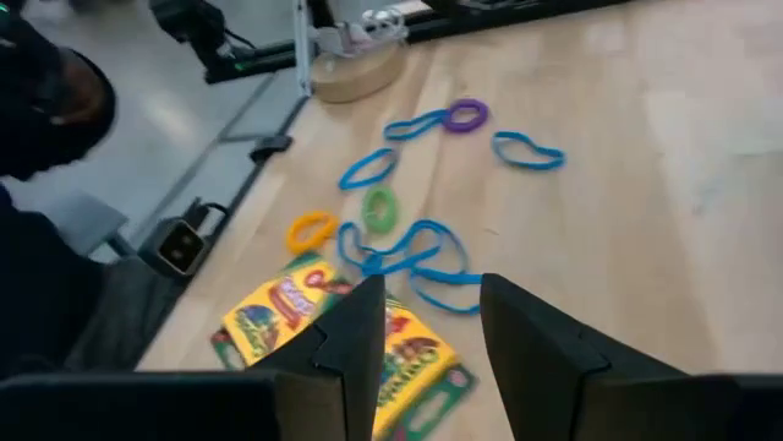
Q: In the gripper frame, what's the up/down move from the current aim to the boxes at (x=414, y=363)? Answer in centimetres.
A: down: 12
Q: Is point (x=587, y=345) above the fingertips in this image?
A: no
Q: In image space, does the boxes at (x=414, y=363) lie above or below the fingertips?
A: below
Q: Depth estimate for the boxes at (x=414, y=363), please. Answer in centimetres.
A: 26
